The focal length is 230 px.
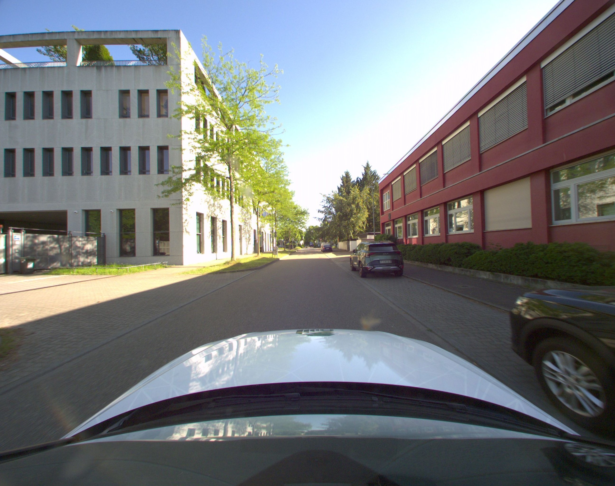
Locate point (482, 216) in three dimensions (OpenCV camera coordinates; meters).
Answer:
(8.12, -1.19, 10.97)

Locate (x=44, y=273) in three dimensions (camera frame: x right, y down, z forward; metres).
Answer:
(-14.45, 1.72, 12.41)

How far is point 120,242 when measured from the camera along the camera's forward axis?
18.5 metres

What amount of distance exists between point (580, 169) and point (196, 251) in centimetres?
2324

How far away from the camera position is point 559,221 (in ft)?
25.3

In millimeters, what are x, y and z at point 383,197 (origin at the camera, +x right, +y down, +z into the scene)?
(8069, -4848, 25765)

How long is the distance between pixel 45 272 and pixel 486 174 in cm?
2364

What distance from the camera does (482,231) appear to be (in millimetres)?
10957

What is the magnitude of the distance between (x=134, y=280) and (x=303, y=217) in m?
49.3

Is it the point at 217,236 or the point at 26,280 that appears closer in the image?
the point at 26,280

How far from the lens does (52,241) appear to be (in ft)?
47.4

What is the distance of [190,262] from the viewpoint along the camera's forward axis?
63.2 ft

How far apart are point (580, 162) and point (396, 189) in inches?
597

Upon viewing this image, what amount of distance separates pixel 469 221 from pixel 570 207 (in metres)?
4.68

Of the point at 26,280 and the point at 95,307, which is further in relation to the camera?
the point at 26,280

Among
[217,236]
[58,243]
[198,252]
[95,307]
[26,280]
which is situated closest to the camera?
[95,307]

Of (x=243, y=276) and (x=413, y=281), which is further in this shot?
(x=243, y=276)

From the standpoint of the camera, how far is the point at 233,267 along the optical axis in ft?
48.5

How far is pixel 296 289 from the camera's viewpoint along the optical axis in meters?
7.78

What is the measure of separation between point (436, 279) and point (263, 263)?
12.8 meters

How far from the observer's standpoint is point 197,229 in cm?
2144

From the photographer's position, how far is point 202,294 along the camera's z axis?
757 centimetres

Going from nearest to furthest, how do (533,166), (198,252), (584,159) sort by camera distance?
(584,159) → (533,166) → (198,252)
